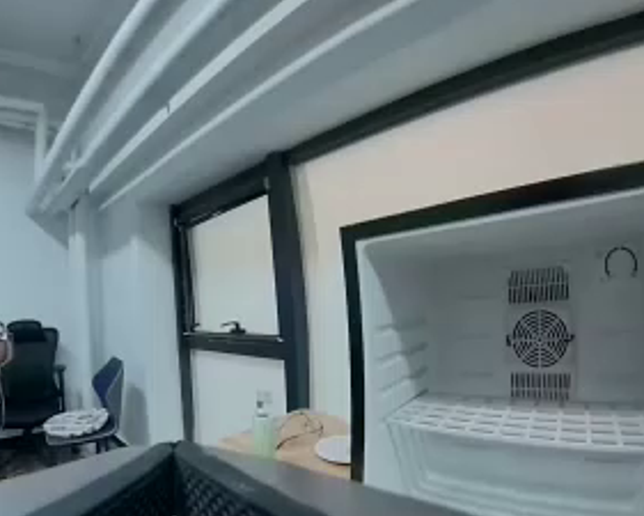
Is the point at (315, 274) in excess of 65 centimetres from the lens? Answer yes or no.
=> yes
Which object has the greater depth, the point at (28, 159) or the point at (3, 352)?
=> the point at (28, 159)
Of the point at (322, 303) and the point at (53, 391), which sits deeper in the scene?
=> the point at (53, 391)
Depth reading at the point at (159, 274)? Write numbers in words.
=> one hundred ninety-four centimetres
